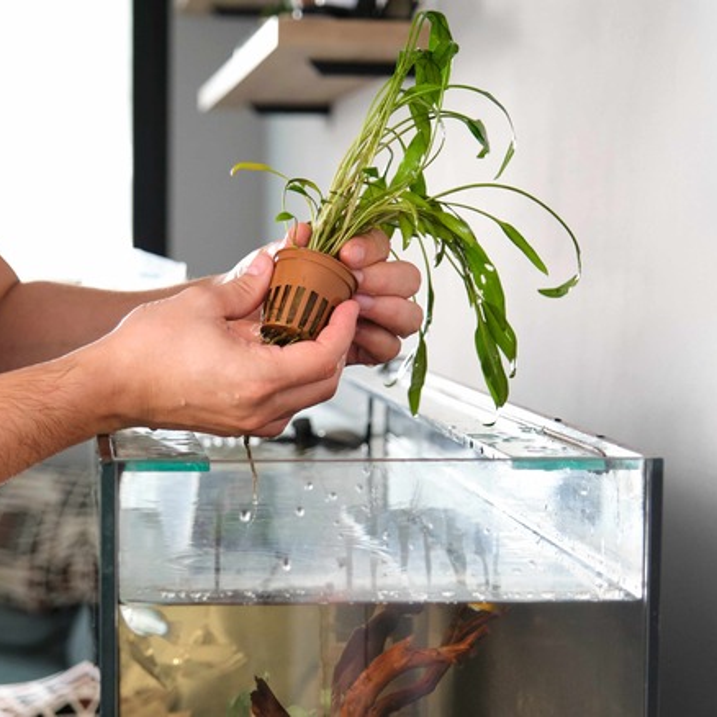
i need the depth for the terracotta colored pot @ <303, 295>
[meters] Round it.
1.30 m
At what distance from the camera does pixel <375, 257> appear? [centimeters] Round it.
136 cm
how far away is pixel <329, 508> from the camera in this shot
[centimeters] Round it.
123 cm
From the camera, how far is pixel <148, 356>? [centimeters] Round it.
125 cm
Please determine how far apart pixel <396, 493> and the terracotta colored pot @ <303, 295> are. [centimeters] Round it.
15 cm
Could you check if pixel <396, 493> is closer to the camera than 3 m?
Yes
